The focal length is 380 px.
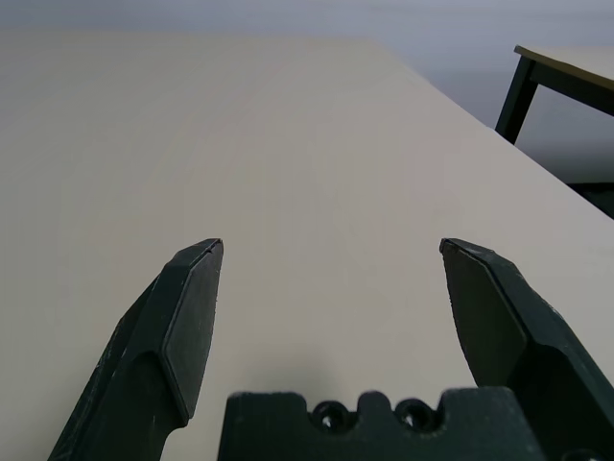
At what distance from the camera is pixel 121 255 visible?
249mm

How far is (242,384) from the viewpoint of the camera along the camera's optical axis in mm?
178

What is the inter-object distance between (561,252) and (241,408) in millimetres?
289

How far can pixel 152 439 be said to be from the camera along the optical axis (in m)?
0.079

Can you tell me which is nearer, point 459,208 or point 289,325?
point 289,325

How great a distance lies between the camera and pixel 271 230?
10.88 inches

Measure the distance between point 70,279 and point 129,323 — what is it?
179 millimetres

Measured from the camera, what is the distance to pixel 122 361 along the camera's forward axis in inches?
2.91

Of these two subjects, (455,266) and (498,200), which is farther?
(498,200)

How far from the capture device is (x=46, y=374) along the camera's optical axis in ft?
0.582

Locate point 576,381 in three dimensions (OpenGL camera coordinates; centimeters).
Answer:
(5.1, -2.8, -6.9)

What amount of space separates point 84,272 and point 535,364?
0.242 meters

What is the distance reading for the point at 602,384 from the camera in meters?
0.068

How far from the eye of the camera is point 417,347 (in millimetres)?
200

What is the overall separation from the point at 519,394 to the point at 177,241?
227mm

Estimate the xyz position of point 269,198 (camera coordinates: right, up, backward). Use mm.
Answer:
(-26, 26, -312)

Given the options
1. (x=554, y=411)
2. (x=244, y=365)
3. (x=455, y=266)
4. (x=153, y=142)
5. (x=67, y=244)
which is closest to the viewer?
(x=554, y=411)

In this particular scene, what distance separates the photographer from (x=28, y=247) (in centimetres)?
25.3

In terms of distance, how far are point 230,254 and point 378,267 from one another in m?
0.099

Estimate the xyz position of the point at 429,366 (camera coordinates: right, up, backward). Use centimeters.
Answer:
(6.5, -6.9, -19.1)

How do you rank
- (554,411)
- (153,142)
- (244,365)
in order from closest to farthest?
1. (554,411)
2. (244,365)
3. (153,142)

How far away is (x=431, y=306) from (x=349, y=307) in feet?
0.160

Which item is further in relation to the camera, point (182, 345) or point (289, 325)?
point (289, 325)
